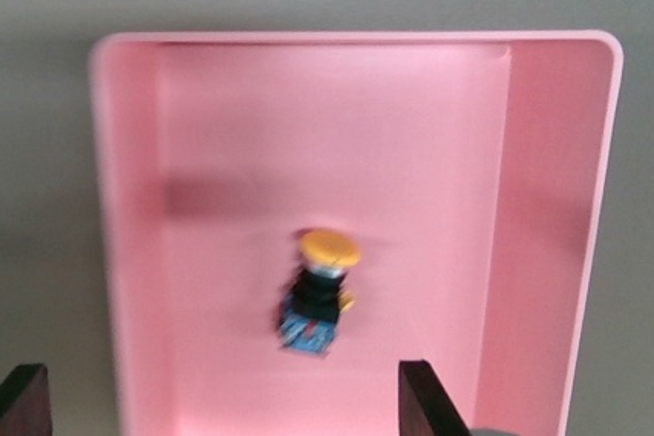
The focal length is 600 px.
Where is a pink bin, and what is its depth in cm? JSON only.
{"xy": [452, 150], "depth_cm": 38.3}
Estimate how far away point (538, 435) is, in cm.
33.2
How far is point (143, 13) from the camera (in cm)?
36.4
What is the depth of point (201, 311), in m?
0.416
